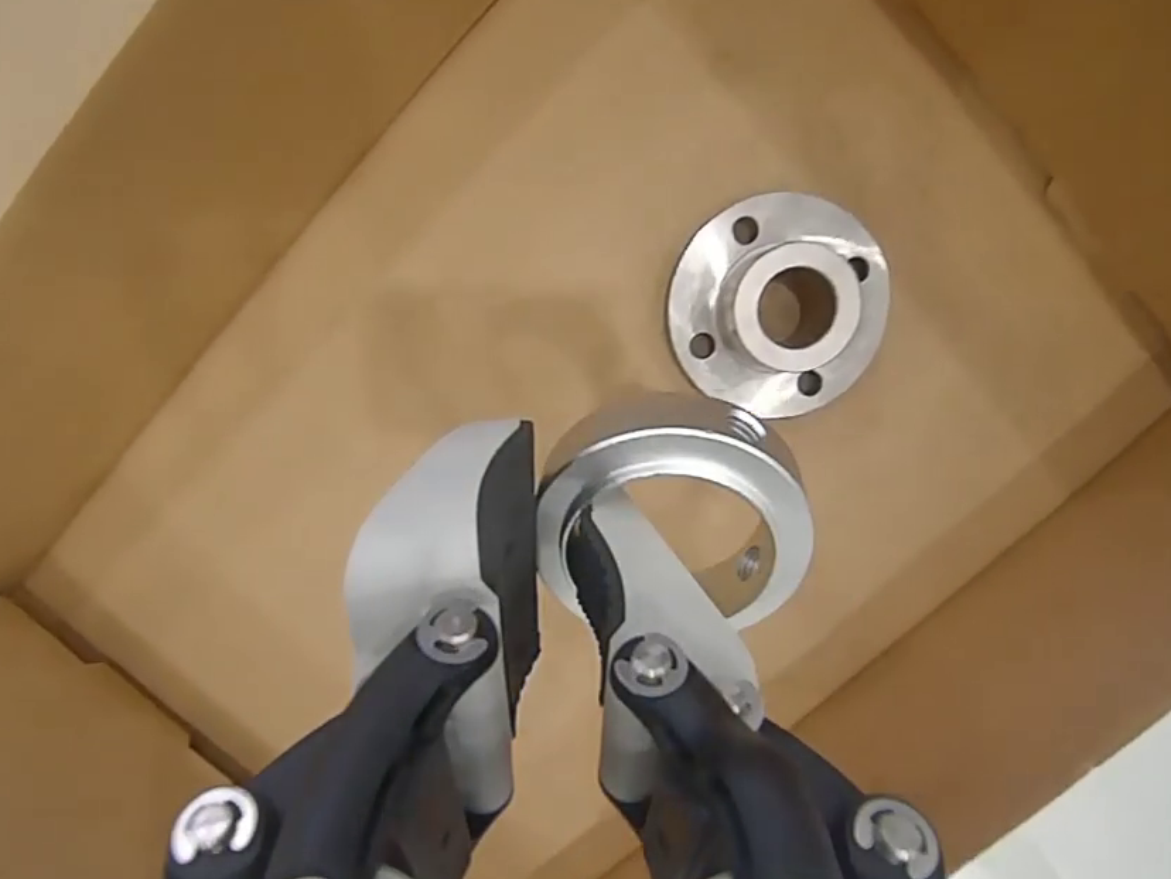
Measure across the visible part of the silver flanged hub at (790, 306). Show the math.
Real size ≈ 5.5 cm
Endpoints: (679, 260), (879, 344)
Apparent size = √((879 - 679)² + (344 - 260)²) = 217 px
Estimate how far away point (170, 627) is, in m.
0.207
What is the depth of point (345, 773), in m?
0.072
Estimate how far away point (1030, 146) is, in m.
0.158
